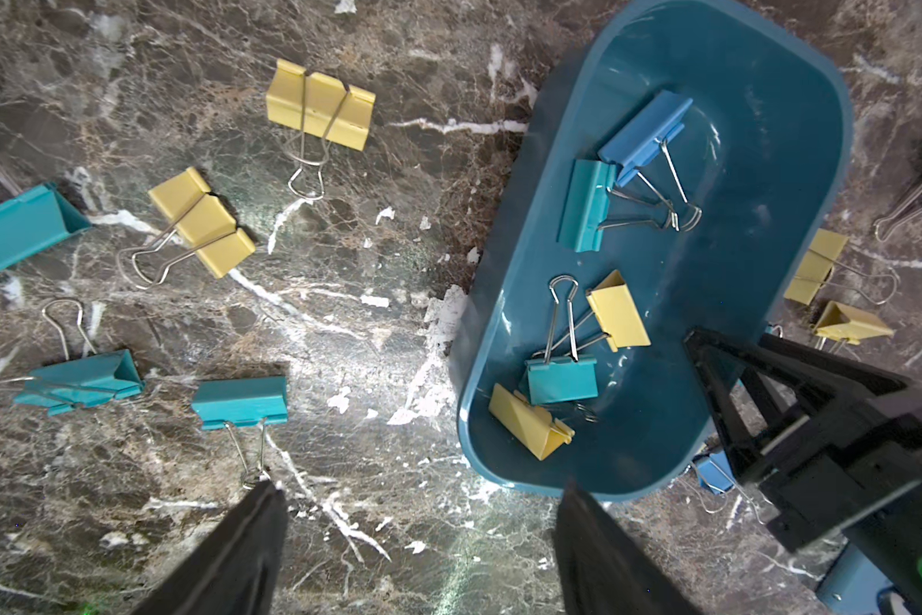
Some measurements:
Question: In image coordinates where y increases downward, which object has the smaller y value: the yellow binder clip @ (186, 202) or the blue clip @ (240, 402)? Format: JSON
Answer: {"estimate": "the yellow binder clip"}

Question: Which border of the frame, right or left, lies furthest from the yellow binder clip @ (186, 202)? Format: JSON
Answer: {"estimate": "right"}

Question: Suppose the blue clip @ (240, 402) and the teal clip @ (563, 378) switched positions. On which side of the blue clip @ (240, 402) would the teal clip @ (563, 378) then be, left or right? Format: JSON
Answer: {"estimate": "left"}

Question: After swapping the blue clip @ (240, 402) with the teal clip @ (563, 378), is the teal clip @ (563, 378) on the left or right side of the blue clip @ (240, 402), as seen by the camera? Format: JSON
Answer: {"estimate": "left"}

